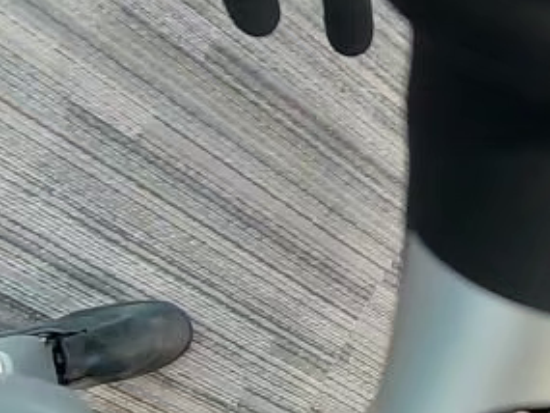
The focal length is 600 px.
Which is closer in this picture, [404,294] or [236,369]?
[404,294]

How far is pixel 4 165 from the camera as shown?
1.886ft

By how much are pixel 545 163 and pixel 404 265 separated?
0.095ft

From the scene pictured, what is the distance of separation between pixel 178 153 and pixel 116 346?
0.614 ft

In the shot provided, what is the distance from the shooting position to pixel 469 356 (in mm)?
79

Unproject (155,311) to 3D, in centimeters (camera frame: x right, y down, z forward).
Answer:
(-10.2, 9.4, 56.6)

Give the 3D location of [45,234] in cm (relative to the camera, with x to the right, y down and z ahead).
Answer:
(-19.1, 2.5, 57.6)

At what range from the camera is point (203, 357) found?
1.951 feet

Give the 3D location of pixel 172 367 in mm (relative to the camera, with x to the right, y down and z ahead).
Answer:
(-91, 150, 588)

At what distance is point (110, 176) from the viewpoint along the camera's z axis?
59.1 centimetres

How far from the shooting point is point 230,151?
0.617 meters

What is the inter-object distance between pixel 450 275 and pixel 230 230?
538 mm

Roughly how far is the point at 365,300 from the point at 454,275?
572 millimetres

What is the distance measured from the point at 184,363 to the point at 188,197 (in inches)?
6.13

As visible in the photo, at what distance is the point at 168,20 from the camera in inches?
24.20

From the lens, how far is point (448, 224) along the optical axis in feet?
0.244

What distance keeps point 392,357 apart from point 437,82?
4.6 cm

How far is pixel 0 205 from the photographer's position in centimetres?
57.1

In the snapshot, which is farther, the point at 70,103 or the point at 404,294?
the point at 70,103

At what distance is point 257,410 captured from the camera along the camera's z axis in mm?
601

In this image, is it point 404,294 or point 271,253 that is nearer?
point 404,294
